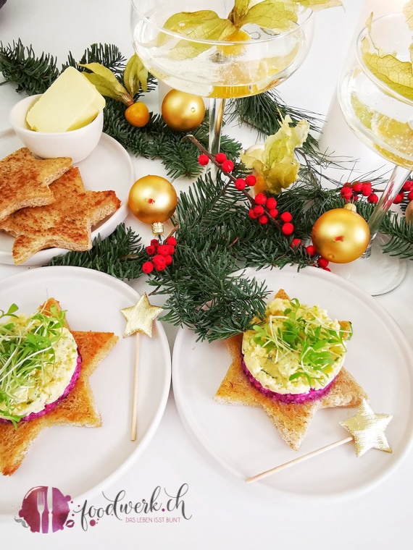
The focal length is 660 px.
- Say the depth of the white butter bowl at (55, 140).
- Looks like 52.8 cm.
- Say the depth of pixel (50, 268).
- Looks like 49.1 cm.
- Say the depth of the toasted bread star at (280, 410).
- Looks like 43.7 cm.
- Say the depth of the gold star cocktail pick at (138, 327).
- Looks like 46.5 cm.
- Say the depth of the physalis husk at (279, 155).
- Looks like 50.2 cm.
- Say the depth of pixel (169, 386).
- Looks like 44.3 cm.
